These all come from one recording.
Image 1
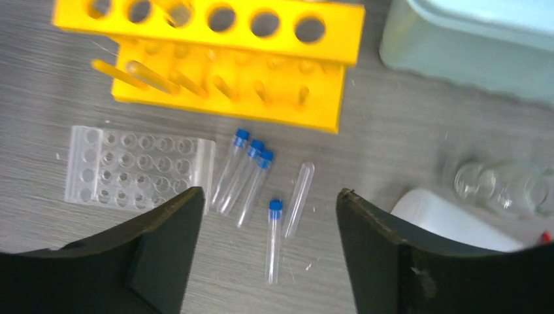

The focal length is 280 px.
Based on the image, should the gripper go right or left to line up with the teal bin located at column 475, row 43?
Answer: right
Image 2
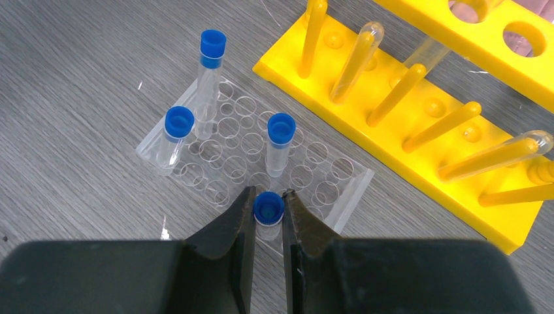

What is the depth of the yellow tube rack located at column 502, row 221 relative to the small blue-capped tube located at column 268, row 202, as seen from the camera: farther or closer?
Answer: farther
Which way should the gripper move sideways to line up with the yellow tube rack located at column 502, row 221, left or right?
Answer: right
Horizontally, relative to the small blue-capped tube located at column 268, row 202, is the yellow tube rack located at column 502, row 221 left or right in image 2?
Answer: right
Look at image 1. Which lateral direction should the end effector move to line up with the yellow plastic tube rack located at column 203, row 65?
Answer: left
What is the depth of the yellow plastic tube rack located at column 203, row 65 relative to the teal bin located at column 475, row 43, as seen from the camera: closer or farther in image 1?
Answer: farther
